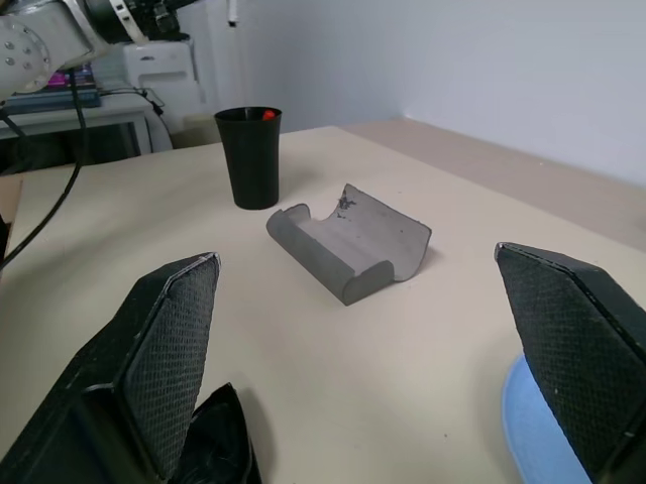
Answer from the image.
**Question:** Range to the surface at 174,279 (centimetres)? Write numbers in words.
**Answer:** seven centimetres

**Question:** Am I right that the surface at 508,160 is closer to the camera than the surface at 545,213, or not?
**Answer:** no

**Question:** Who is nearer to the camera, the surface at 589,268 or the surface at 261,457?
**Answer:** the surface at 589,268

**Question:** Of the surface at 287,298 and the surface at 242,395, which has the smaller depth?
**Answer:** the surface at 242,395

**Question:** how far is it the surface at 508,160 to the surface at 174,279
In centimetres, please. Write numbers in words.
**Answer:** seventy centimetres

